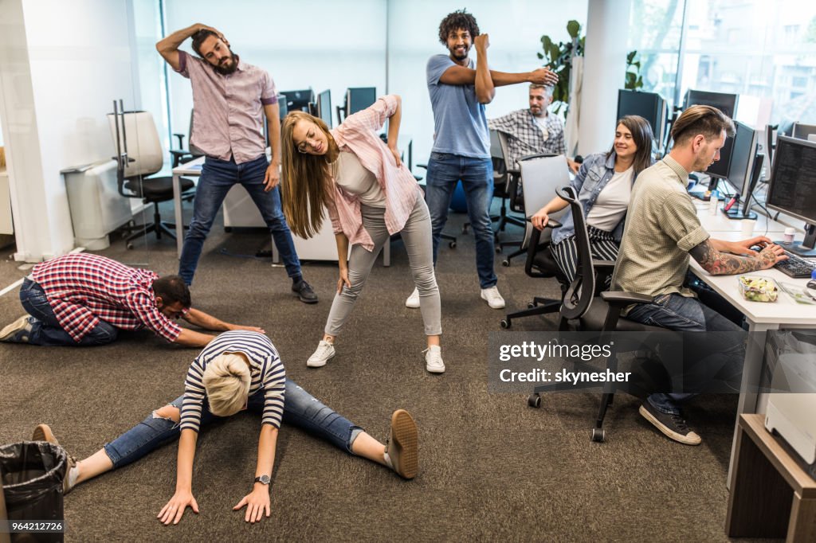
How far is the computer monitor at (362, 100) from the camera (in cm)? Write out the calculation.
Endpoints: (345, 100), (376, 100)
True size ≈ 24.4 cm
Size in the image = 376 - 345 = 31 px
Focal length ≈ 750 px
Depth = focal length · true size / size in the image = 750 · 24.4 / 31 = 590.3 cm
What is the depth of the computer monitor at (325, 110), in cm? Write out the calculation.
Endpoints: (326, 89), (329, 127)
True size ≈ 29.0 cm
Size in the image = √((329 - 326)² + (127 - 89)²) = 38 px
Depth = focal length · true size / size in the image = 750 · 29.0 / 38 = 572.4 cm
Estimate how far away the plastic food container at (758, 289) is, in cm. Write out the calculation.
Endpoints: (739, 289), (778, 289)
True size ≈ 12.9 cm
Size in the image = 778 - 739 = 39 px
Depth = focal length · true size / size in the image = 750 · 12.9 / 39 = 248.1 cm
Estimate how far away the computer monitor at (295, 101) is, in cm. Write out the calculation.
Endpoints: (279, 94), (314, 94)
True size ≈ 26.7 cm
Size in the image = 314 - 279 = 35 px
Depth = focal length · true size / size in the image = 750 · 26.7 / 35 = 572.1 cm
